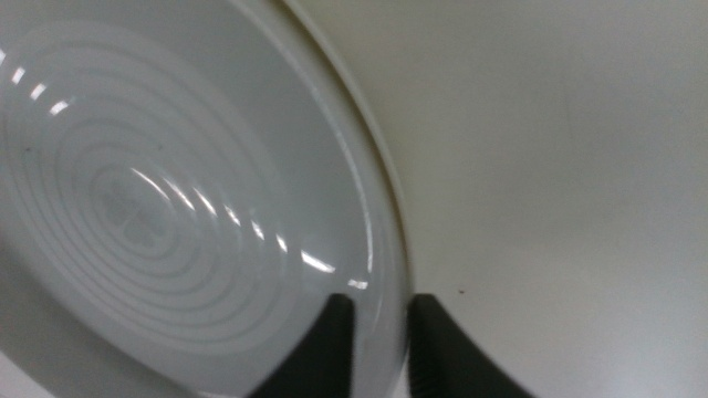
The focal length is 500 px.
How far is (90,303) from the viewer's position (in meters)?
0.188

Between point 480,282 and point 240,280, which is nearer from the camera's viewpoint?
point 480,282

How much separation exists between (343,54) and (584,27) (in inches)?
2.00

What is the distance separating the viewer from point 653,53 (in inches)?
3.83

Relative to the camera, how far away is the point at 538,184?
0.117 m

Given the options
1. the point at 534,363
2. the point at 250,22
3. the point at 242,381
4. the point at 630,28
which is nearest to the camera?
the point at 630,28

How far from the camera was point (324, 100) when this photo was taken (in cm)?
12.1

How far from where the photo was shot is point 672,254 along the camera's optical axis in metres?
0.115

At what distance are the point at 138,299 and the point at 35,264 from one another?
4.6 centimetres

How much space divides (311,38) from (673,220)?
9.2 centimetres

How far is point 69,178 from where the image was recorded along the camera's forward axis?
0.524ft

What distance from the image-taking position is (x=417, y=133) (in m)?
0.120

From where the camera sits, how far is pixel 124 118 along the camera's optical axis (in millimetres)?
141

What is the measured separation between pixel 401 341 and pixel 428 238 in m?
0.038

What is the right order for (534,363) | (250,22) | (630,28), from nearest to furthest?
(630,28) → (250,22) → (534,363)

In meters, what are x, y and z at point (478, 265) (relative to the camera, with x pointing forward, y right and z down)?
(0.133, 0.035, 0.017)

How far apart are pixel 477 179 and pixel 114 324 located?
0.146 meters

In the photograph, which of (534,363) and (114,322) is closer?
(534,363)

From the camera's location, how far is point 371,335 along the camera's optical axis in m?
0.151

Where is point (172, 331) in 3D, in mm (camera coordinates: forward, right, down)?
(180, -63, 46)

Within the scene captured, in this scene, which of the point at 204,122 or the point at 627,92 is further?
the point at 204,122

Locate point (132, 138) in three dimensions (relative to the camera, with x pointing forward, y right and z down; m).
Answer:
(0.143, -0.061, -0.018)

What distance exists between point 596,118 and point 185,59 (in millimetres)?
98
